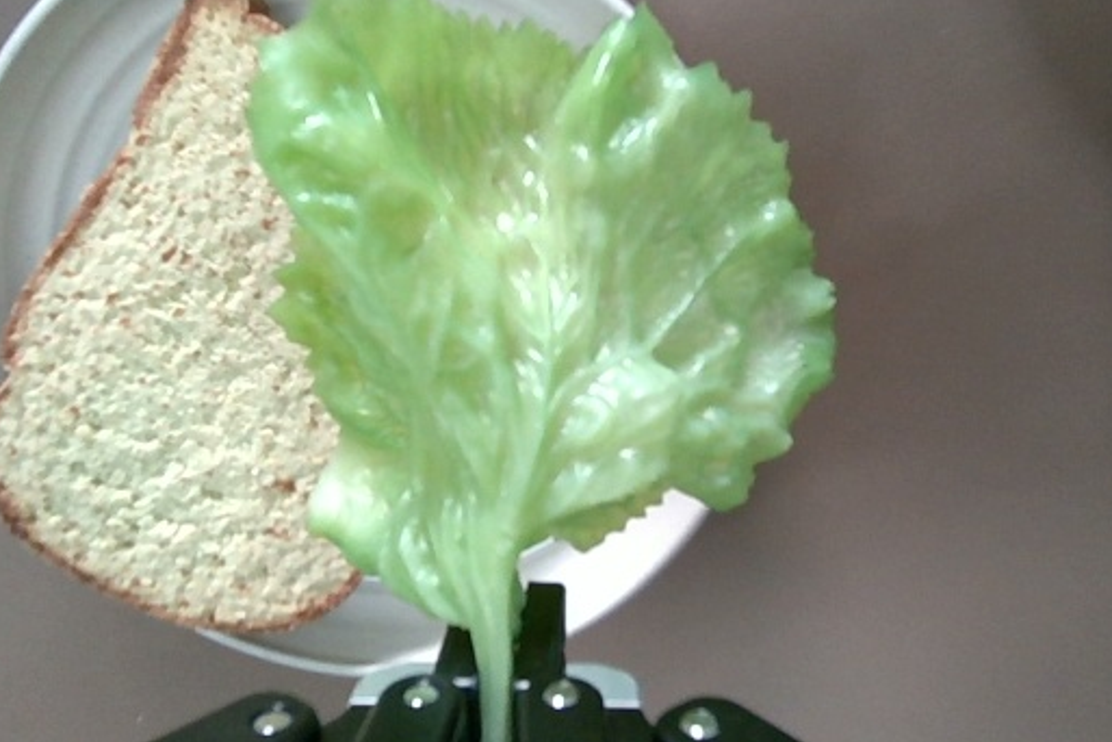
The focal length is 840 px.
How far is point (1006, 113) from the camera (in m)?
0.205
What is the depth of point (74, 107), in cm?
19.9
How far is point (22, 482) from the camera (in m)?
0.198
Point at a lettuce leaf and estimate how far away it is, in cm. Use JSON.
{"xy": [534, 304], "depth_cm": 12.4}
